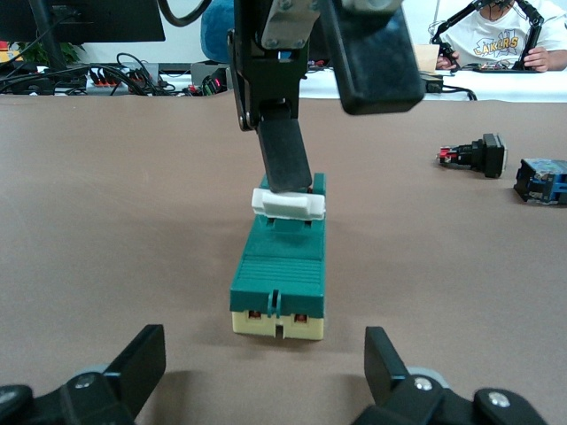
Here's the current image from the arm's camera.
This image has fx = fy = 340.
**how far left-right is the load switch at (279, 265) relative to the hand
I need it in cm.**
Close to 0.7 centimetres right.

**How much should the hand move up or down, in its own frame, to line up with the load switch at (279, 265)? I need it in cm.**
The gripper should go 3.8 centimetres up.

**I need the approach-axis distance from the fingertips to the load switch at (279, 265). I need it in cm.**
Looks like 0.8 centimetres.

